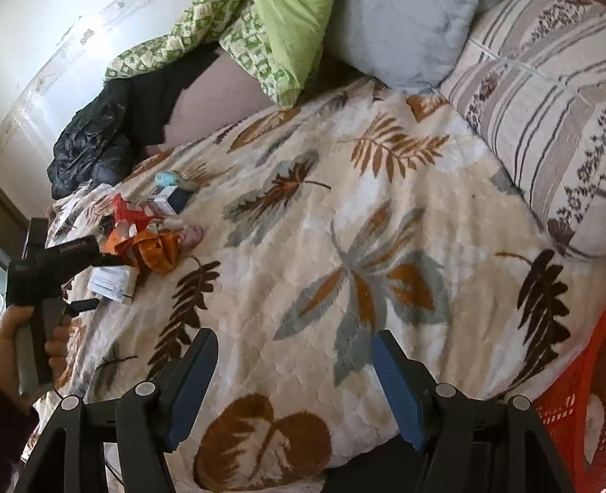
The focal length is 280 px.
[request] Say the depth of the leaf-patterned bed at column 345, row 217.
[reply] Looks like 280 mm.
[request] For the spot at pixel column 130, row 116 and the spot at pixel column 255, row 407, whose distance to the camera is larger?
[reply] The spot at pixel column 130, row 116 is deeper.
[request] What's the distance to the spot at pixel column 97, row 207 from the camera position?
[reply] Estimated at 595 mm.
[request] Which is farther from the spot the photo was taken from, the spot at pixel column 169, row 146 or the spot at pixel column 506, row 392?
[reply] The farther one is the spot at pixel column 169, row 146.
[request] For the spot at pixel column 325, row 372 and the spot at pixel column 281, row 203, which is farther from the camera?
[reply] The farther one is the spot at pixel column 281, row 203.
